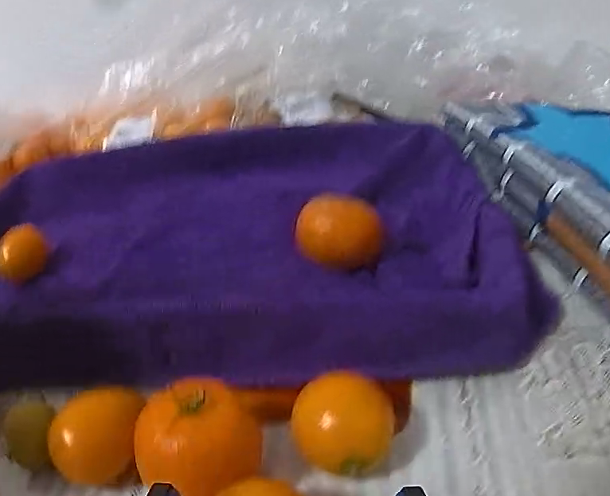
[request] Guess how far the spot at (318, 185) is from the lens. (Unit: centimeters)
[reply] approximately 32.3 centimeters
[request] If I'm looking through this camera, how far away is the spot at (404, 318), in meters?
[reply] approximately 0.173 meters
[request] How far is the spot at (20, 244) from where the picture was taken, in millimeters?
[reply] approximately 263 millimeters
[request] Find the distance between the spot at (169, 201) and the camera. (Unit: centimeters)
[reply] approximately 33.5 centimeters
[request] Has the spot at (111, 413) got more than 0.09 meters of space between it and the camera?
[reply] yes
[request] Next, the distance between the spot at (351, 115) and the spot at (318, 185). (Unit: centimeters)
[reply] approximately 9.7 centimeters
